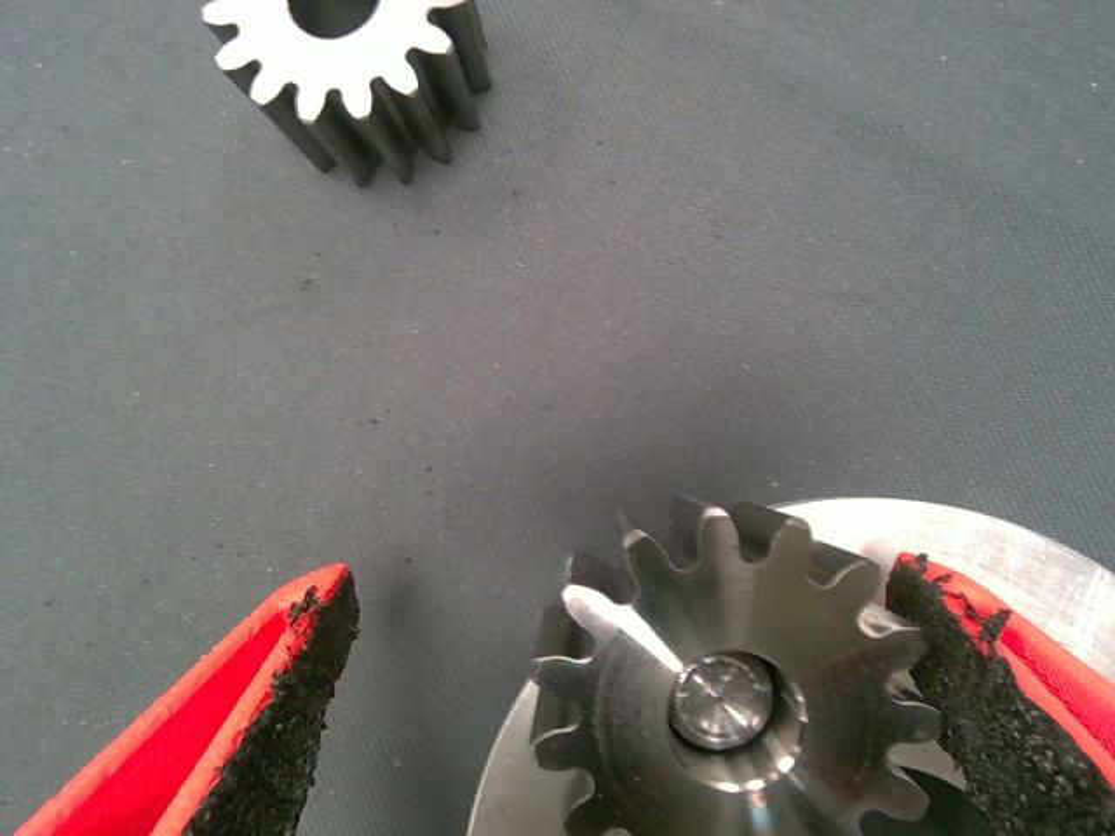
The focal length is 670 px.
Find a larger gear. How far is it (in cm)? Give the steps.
Location: (668, 653)
Opposite edges: (537, 667), (906, 667)
Apparent size = 906 - 537 = 369 px
Actual size ≈ 4.4 cm
Depth = focal length × actual size / apparent size = 670 × 4.4 / 369 = 8.0 cm
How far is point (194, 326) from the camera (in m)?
0.127
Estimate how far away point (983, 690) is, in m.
0.078
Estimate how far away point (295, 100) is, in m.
0.105
